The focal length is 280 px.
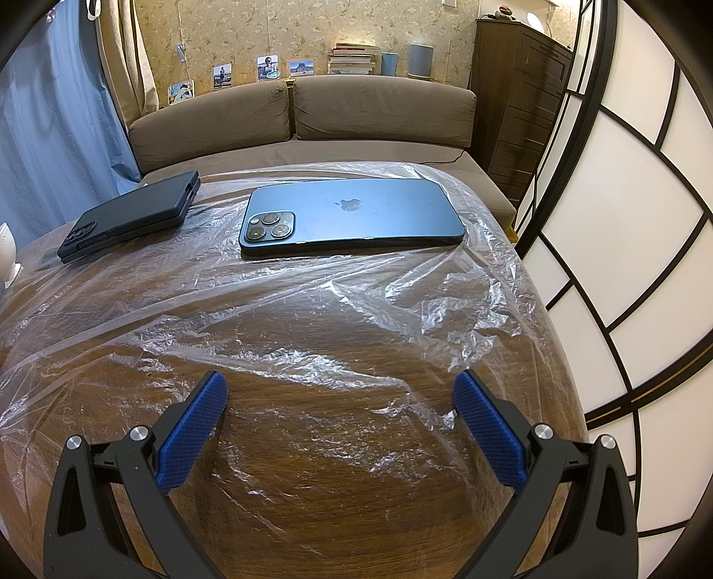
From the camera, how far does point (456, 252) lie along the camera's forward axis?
0.151 m

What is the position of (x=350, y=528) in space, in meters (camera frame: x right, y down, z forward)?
(0.002, 0.082, 0.075)

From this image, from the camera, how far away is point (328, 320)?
4.90 inches

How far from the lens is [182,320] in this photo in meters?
0.124

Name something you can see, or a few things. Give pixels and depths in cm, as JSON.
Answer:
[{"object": "blue phone", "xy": [352, 218], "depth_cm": 15.9}, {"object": "round table", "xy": [334, 512], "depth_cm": 7.9}]

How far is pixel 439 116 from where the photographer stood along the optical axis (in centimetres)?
104.4

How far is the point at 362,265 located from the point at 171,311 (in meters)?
0.107

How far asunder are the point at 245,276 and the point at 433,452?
0.404 feet

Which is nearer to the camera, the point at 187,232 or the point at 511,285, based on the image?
the point at 511,285

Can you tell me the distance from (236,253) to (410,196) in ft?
0.391

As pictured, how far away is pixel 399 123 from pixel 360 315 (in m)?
1.307

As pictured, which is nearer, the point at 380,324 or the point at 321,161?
the point at 380,324

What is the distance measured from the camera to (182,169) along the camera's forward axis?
1074 millimetres

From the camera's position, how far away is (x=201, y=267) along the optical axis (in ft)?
0.475

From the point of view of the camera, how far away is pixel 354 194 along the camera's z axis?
17.4cm

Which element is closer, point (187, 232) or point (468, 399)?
point (468, 399)

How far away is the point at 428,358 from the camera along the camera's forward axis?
0.372 feet

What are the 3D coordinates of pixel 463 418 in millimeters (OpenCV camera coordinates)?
(46, 45, 93)
